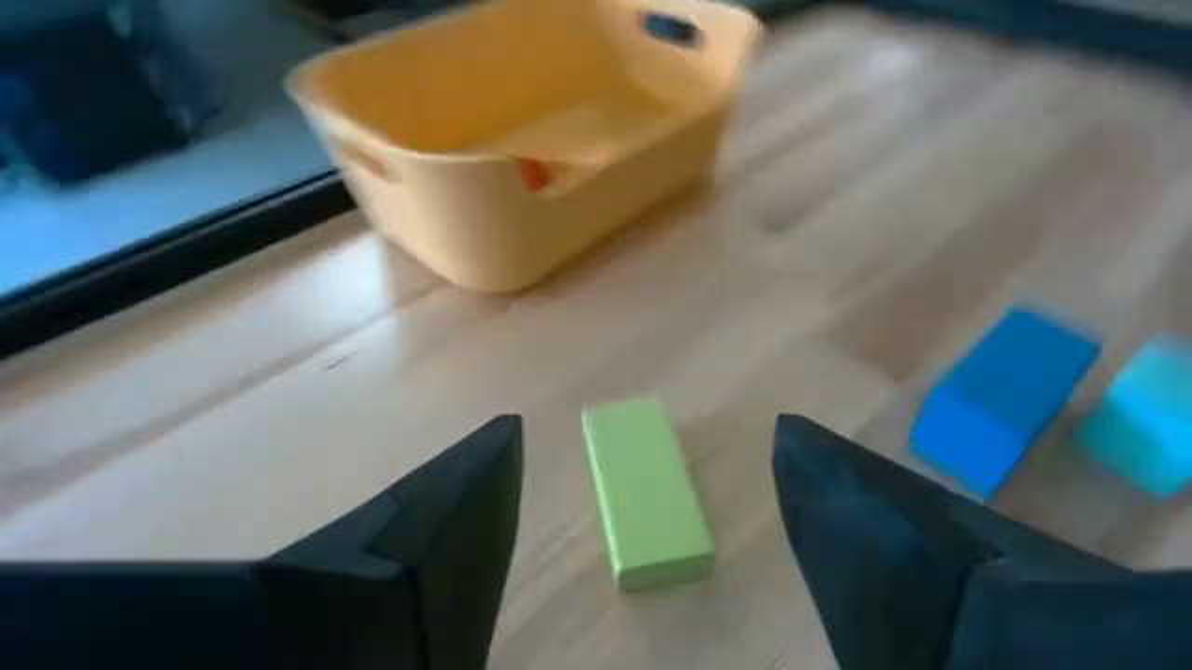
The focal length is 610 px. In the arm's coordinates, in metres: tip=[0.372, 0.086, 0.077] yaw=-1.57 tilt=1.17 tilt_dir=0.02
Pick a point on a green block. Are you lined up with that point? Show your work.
Green block: at (645, 494)
Going straight down, the gripper lands at: (653, 639)
Error right in the image ≈ 0.000 m
Error up in the image ≈ 0.039 m
Image right, in the arm's axes = (cos(yaw), sin(yaw)) = (cos(-1.57), sin(-1.57)) = (0.001, -1.000)
Image up, in the arm's axes = (-sin(yaw), cos(yaw)) = (1.000, 0.001)
Move = error right * image right + error up * image up = 0.000 * (0.001, -1.000) + 0.039 * (1.000, 0.001) = (0.039, 0.000) m
Goal = tip + move = (0.372, 0.086) + (0.039, 0.000) = (0.411, 0.086) m
Distance to move = sqrt(0.039^2 + 0.000^2) = 0.039 m
Lined up (within 0.02 m)? 0.039 >= 0.02, so no
